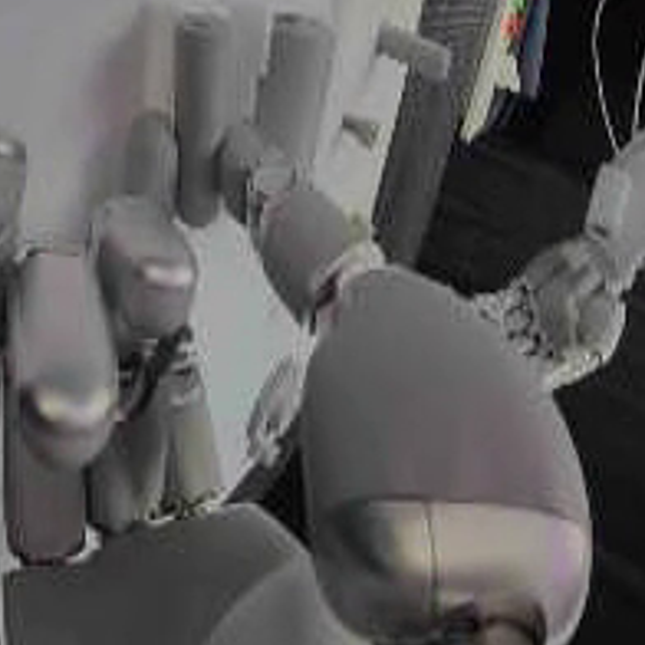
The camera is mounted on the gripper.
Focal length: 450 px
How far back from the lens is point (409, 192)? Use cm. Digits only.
53.7
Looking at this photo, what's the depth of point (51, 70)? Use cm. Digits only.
8.6
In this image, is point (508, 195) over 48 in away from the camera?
yes
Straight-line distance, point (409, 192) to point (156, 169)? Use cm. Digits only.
45.6
